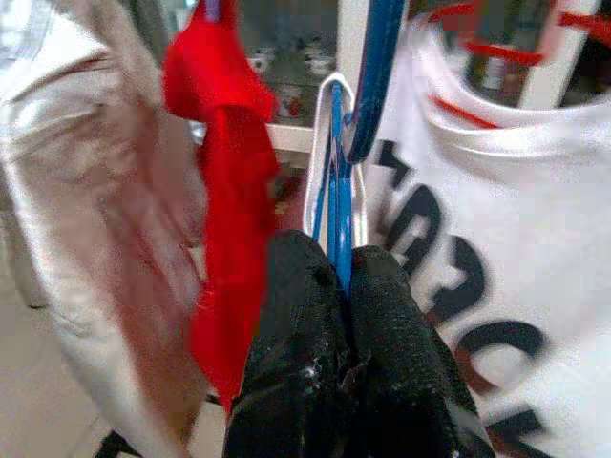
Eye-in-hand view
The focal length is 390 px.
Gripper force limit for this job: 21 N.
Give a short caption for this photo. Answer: Gripper among hanging clothes
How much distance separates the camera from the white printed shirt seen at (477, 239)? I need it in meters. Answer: about 0.313 m
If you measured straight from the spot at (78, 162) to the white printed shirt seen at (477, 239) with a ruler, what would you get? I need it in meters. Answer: about 0.321 m
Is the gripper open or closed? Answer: Closed
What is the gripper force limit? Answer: 21 N
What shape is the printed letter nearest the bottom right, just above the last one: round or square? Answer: Round
